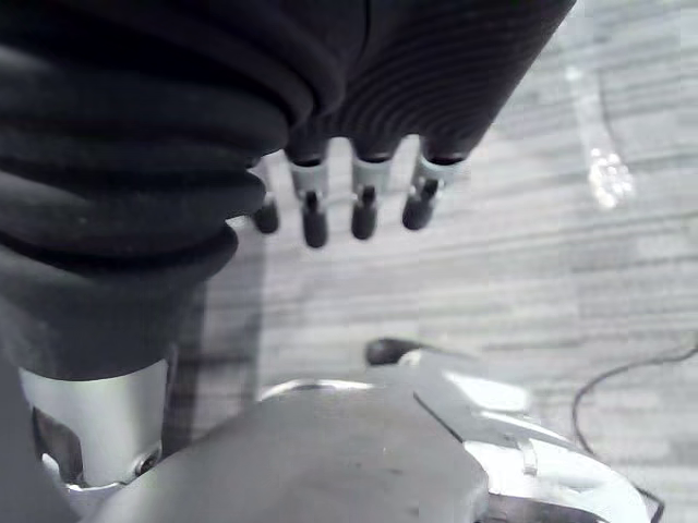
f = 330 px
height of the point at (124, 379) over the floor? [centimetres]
It's 51.3 cm up.

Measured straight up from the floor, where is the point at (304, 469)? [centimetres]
Its height is 51.2 cm.

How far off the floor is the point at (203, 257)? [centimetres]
Its height is 51.6 cm.

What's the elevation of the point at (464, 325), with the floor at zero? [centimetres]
Its height is 0.0 cm.

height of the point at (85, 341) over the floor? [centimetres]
Its height is 52.3 cm.

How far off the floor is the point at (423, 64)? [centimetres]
Its height is 50.4 cm.

